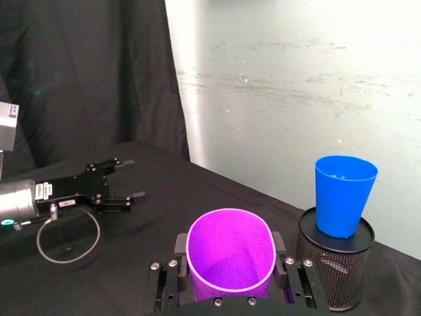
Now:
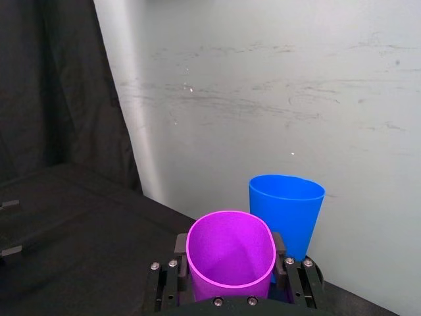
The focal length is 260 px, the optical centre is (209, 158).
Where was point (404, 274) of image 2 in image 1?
out of view
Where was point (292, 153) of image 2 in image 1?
[339, 140]
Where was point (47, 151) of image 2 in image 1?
[119, 130]
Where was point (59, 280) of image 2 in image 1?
[157, 225]
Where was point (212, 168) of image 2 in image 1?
[260, 152]
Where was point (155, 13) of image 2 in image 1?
[218, 10]
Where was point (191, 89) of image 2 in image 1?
[246, 80]
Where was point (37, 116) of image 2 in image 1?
[114, 99]
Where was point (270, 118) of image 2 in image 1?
[321, 108]
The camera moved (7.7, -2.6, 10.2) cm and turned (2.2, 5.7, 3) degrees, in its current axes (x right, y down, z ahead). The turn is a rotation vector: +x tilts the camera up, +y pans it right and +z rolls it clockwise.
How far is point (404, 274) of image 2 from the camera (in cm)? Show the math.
Match in image 1: out of view, so can't triangulate
Depth ≈ 58.1 cm
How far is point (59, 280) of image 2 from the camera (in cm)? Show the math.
Match in image 1: (157, 225)
Lens distortion: small
Without the rotation = (157, 225) rotated by (-2.2, -5.7, -3) degrees = (133, 241)
Disparity in x = 133 − 59 = 74 px
Pixels from centre = 133 − 209 = -76 px
Depth = (focal length × move right − pixels from centre × move ahead) / disparity = (260 × 7.7 − (-76) × 10.2) / 74 = (2002 − (-775.2)) / 74 = 2777.2 / 74 = 37.5 cm
